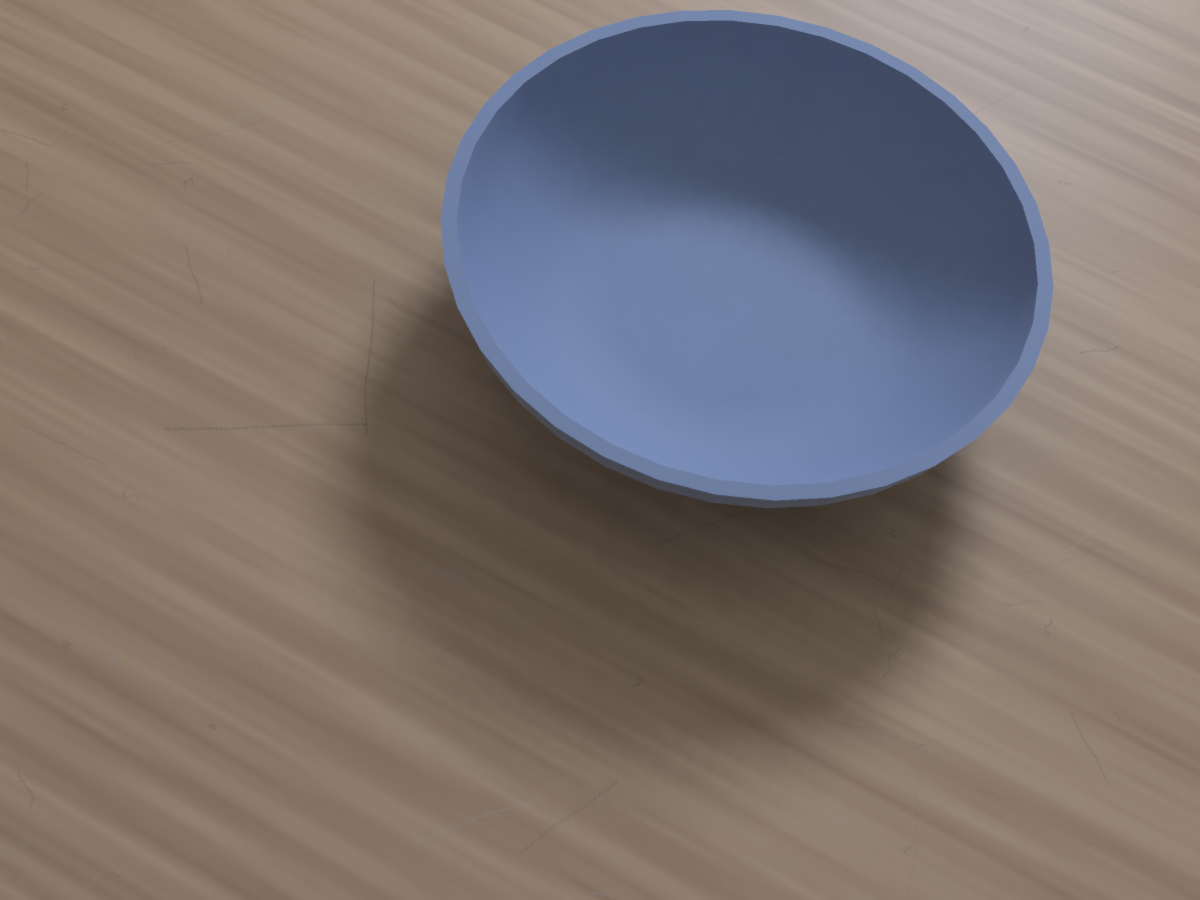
Q: Camera distance of the bowl at pixel x=746, y=257?
A: Approximately 35.2 centimetres
Q: I want the one farther from the camera, the point at x=1053, y=89 or the point at x=601, y=451.
A: The point at x=1053, y=89
Q: Do you think the point at x=862, y=365 or the point at x=892, y=841 is closer to the camera?
A: The point at x=892, y=841
Q: Ranking the point at x=1016, y=246 and the point at x=1154, y=0 by distance from the camera, which comes out farther?
A: The point at x=1154, y=0
Q: How far do you reckon the bowl at pixel x=746, y=257 is from the point at x=601, y=451?
A: Approximately 7.6 centimetres
Q: How far does the point at x=1016, y=246 sit from the point at x=862, y=365?
A: Approximately 3.8 centimetres
